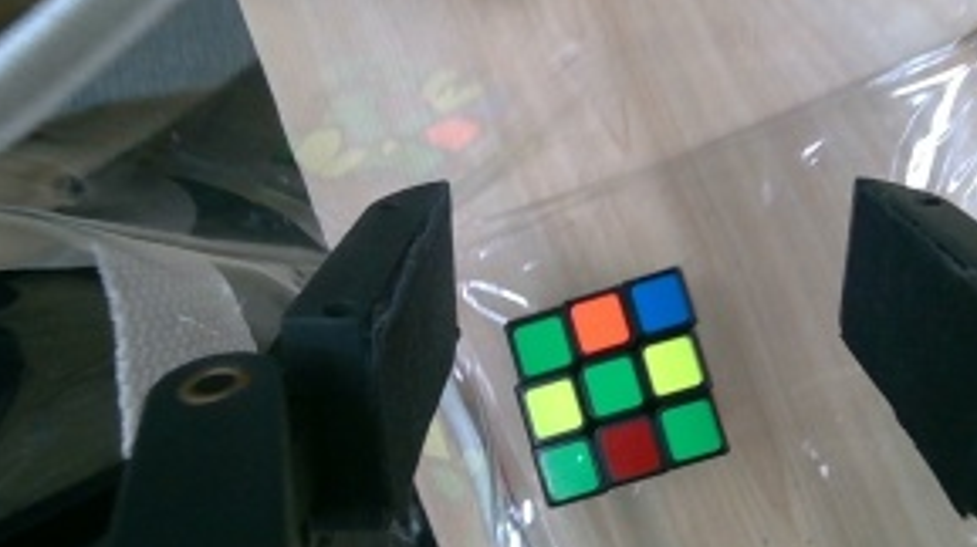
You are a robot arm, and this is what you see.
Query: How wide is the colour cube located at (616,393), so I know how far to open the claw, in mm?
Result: approx. 54 mm
